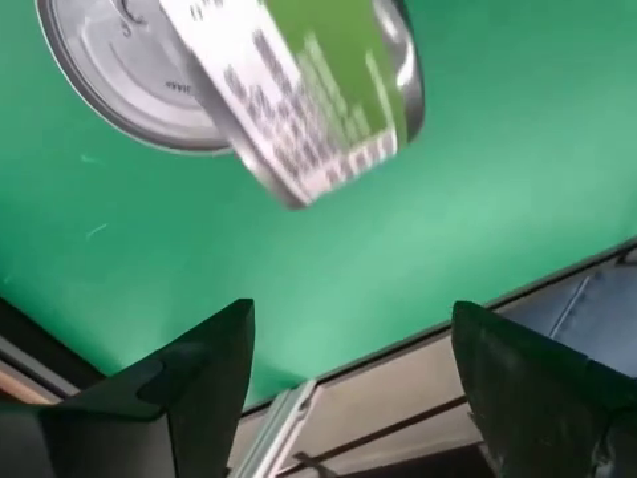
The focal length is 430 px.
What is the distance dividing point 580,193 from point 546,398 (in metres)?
0.228

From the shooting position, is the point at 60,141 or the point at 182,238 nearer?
the point at 60,141

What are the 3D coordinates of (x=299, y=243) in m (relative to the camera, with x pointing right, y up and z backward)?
(-0.011, -0.003, -0.236)

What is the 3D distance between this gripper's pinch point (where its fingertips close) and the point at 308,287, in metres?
0.149

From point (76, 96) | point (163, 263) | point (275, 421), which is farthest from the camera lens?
point (275, 421)

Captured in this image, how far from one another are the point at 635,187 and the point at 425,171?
0.446 ft

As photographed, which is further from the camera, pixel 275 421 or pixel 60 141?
pixel 275 421

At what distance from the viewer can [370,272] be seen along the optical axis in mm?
261

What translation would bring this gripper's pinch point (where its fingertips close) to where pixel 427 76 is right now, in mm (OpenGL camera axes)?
(43, 92, -83)

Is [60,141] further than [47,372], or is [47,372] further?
[47,372]

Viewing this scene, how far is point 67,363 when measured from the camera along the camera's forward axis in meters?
0.251

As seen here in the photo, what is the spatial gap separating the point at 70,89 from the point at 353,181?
131mm

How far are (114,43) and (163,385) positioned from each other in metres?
0.116

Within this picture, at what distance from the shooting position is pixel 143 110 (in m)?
0.149

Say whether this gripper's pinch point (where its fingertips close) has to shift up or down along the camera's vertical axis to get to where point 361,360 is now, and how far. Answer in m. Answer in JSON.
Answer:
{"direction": "down", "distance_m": 0.069}

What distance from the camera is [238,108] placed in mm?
73

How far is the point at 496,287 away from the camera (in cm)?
29.1

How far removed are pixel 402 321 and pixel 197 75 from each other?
253mm

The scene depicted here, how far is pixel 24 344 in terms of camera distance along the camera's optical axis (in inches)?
9.08

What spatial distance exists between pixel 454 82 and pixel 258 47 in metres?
0.152

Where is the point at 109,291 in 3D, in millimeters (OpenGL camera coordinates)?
(-116, -29, -232)

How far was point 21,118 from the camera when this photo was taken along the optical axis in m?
0.169

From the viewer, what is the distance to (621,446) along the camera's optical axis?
0.168ft

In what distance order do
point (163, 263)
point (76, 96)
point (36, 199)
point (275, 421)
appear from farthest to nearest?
1. point (275, 421)
2. point (163, 263)
3. point (36, 199)
4. point (76, 96)

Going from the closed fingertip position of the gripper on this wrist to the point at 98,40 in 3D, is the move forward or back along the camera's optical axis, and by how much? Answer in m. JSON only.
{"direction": "forward", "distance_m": 0.020}

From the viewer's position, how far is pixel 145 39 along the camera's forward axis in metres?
0.132

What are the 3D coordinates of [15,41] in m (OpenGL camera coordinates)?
(-0.112, 0.073, -0.153)
